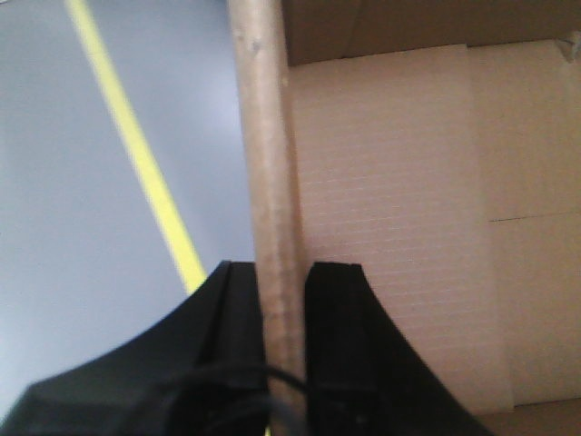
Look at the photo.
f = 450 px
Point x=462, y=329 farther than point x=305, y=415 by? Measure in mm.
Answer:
215
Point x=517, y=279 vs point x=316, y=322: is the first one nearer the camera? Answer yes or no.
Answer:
No.
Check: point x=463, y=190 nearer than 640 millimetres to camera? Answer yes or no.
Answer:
Yes.
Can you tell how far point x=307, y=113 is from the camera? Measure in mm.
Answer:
322
